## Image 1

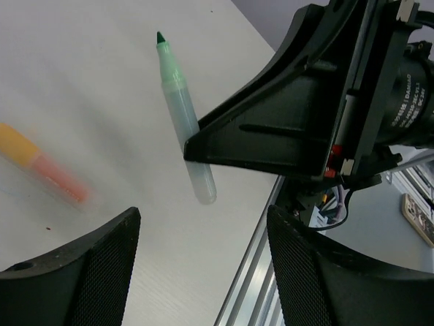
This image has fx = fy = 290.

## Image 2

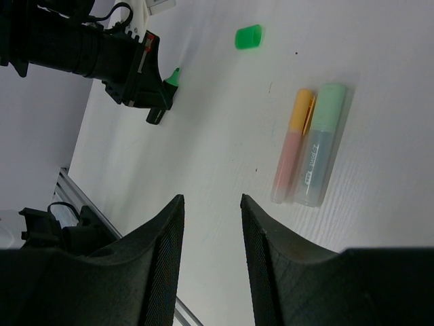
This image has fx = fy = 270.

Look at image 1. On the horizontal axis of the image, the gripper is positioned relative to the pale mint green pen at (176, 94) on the right.
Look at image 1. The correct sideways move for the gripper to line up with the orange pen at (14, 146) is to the left.
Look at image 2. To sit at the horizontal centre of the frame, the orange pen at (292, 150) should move left.
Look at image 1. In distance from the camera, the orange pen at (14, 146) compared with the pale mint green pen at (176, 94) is farther.
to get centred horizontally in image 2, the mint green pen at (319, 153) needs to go left.
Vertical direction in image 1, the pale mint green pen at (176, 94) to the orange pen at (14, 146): down.
